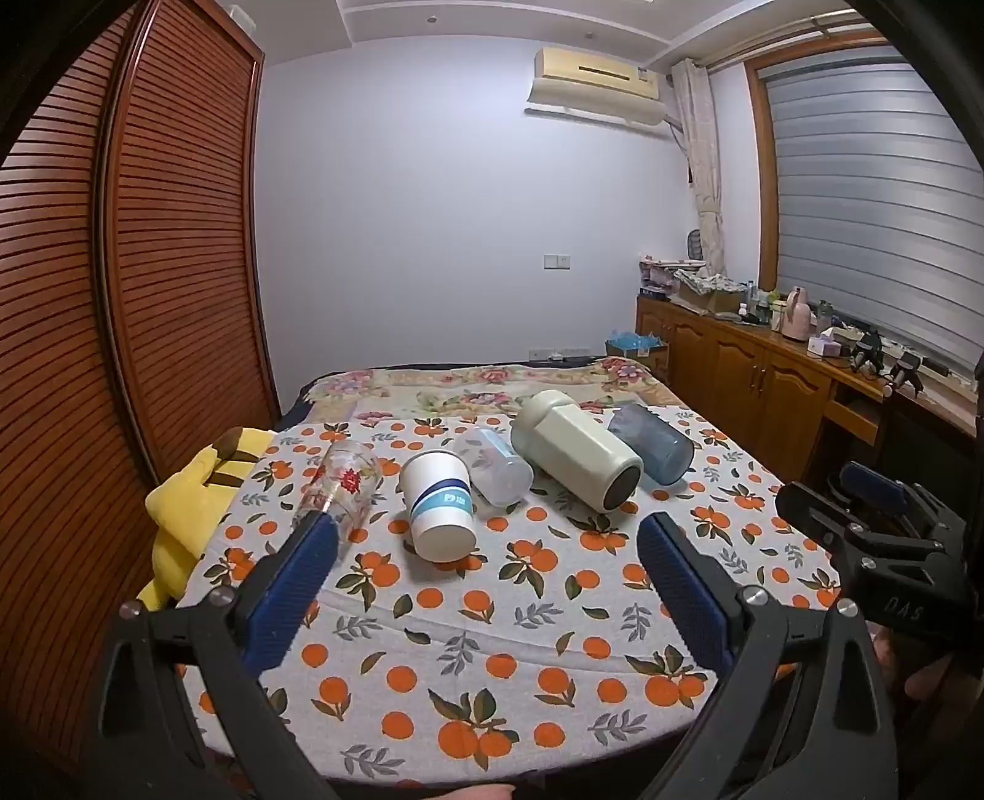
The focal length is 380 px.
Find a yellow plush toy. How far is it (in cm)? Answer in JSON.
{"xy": [189, 504], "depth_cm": 42.8}
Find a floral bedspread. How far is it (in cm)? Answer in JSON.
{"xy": [613, 381], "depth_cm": 144.3}
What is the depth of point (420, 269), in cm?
210.6
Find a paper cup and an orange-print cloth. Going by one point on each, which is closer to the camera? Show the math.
Paper cup: at (435, 484), depth: about 31.2 cm
Orange-print cloth: at (538, 651), depth: about 22.3 cm
Compare the depths: 22.3 < 31.2
Closer: orange-print cloth
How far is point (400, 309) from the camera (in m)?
2.18
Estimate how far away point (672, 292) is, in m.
2.00
